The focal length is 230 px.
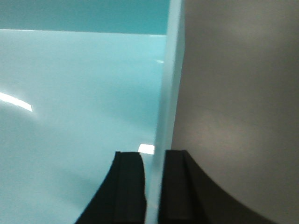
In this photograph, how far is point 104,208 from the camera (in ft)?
0.243

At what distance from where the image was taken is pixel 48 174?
0.721 ft

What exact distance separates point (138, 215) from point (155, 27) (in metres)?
0.177

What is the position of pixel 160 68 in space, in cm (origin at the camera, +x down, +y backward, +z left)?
(-3.6, -22.7, -1.2)

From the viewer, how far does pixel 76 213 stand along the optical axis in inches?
8.74

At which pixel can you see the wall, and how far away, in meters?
[169,70], 0.126 meters

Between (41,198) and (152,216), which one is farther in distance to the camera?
(41,198)

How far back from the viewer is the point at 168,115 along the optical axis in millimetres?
155

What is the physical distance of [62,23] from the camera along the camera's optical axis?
214 millimetres

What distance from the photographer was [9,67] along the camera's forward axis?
0.710 ft

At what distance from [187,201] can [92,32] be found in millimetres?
184

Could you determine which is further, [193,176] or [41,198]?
[41,198]

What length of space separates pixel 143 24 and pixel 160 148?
0.127m

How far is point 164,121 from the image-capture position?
0.156m

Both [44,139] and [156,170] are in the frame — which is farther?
[44,139]

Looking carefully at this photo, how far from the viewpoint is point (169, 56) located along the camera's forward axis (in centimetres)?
12.4

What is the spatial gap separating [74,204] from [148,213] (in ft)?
0.392

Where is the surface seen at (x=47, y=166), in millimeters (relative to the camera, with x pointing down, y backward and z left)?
(59, -220, 96)
